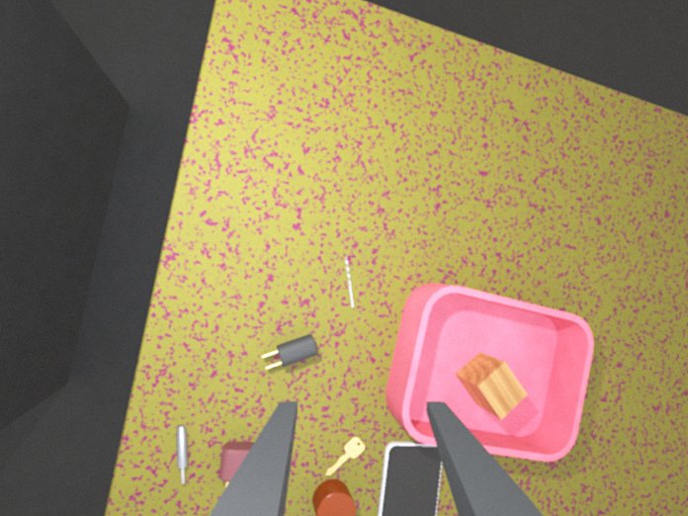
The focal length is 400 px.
The picture puts the block at [491, 385] at a depth of 0.444 m.
Judging by eye, the key at [350, 452] is 0.455 m from the camera.
Judging by eye, the cylinder at [333, 502] is 0.425 m from the camera.
The camera's distance to the bin at [502, 335] comes out to 0.503 m.
